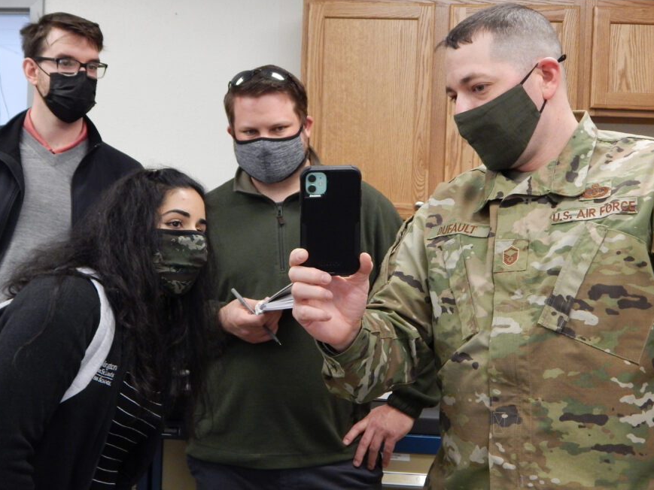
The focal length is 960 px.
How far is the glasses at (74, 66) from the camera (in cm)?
221.0
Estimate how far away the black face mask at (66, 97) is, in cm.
217.0
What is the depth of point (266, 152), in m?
1.962
